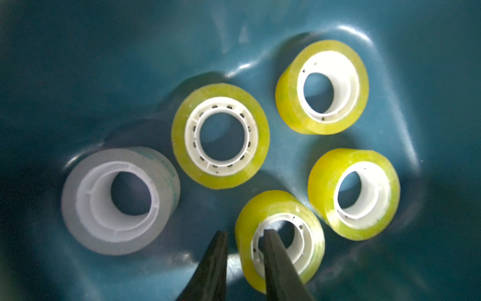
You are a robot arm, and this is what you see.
- Is the box located at [104, 78] left or right of the gripper, and by how much? Roughly is fine. Reply in plain English.
- 0.07 meters left or so.
- how far forward along the gripper's pointing direction is the box located at [104, 78] relative to the finger tips
Roughly is fine. Reply in plain English.
- 0.02 meters or so.
- The yellow roll located at [273, 201] closer than 0.04 meters to the fingertips?
- Yes.
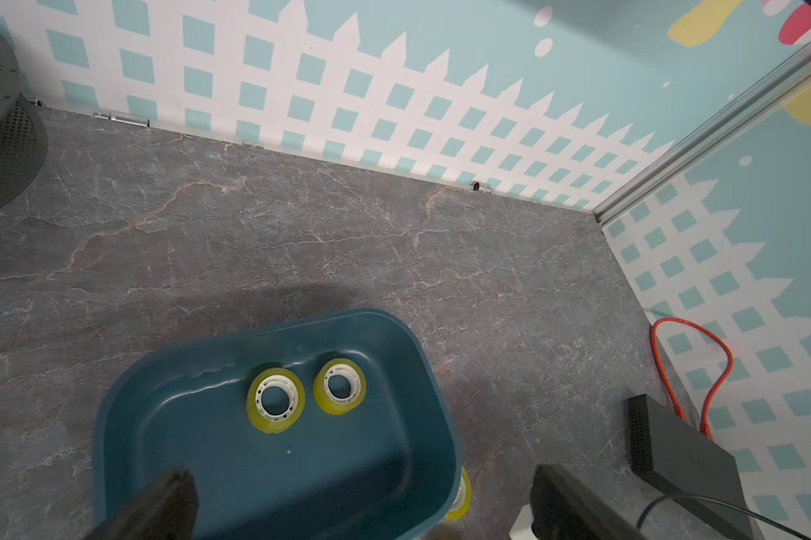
- Is the box located at [120, 419] left or right of the gripper, and by how much? Roughly is fine. Reply in plain English.
- 0.16 meters left or so.
- how far forward along the gripper's pointing direction is the box located at [120, 419] relative to the finger tips
Roughly is fine. Reply in plain English.
- 0.11 meters or so.
